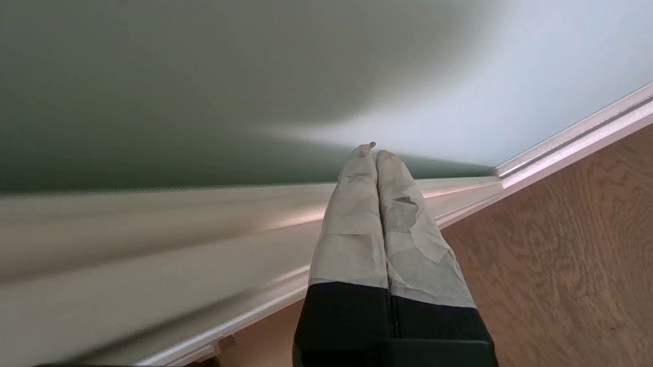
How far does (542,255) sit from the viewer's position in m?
0.69

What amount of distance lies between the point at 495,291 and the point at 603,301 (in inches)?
7.12

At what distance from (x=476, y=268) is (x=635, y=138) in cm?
36.5

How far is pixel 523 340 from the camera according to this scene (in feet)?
2.32

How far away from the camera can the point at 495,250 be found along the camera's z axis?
0.73 m

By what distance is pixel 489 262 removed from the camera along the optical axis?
73.8cm

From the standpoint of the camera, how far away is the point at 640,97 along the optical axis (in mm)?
554

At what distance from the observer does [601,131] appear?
1.911 feet

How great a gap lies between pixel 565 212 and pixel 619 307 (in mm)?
184

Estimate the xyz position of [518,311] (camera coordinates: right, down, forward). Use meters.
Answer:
(0.377, 0.251, 0.711)

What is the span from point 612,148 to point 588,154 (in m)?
0.04

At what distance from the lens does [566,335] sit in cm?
67.1

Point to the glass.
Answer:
[543,58]

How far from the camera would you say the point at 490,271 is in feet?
2.42

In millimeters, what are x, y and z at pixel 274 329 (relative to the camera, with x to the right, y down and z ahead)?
(-138, 391, 1002)
